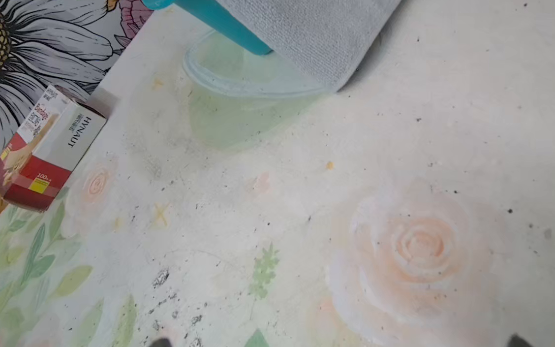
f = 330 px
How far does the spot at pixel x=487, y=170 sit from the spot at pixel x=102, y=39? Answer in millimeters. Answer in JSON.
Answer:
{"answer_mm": 602}
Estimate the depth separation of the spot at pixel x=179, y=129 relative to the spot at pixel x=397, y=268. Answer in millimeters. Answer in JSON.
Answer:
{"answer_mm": 193}
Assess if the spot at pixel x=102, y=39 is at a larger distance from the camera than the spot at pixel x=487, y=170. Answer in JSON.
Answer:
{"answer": true}
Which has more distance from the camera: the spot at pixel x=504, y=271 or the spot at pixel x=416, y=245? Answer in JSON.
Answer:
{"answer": "spot at pixel x=416, y=245"}
